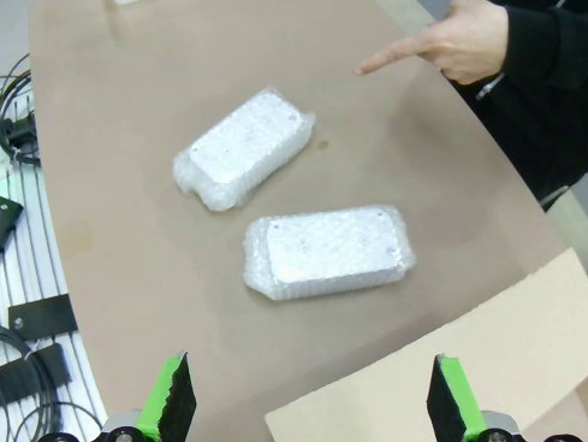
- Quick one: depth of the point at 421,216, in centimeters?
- 52.1 centimeters
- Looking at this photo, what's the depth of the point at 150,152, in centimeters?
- 54.2 centimeters
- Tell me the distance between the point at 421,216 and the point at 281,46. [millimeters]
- 336 millimeters
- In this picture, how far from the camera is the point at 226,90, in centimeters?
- 59.2 centimeters
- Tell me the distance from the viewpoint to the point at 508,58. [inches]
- 15.4 inches
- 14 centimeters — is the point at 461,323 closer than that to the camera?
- no
